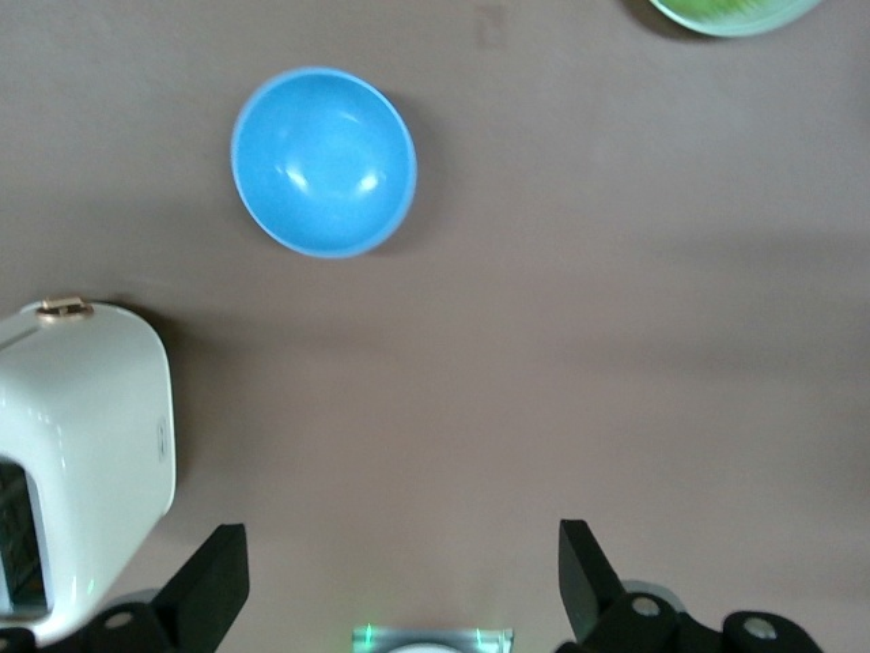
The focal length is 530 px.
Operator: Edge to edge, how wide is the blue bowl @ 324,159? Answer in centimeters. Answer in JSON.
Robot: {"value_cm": 13.6}
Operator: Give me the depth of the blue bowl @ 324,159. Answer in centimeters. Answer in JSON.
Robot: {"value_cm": 43.3}
